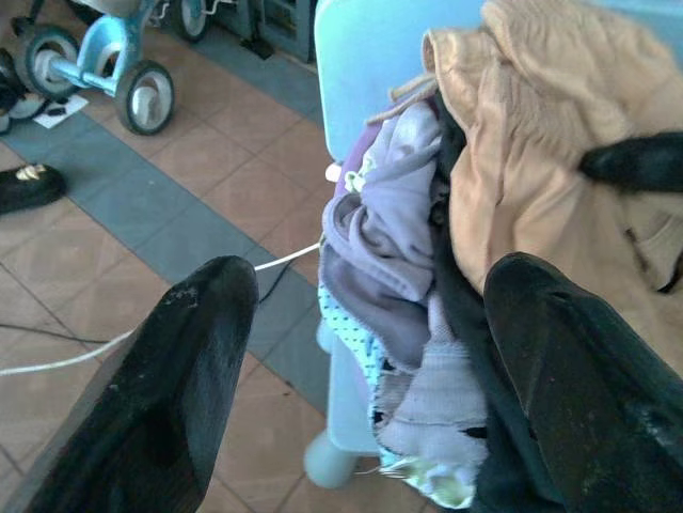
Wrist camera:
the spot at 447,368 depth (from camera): 19 cm
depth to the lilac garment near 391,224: 22 cm
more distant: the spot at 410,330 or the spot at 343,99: the spot at 343,99
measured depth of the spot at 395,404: 22 cm
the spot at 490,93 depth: 24 cm
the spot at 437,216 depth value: 23 cm
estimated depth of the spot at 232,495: 72 cm
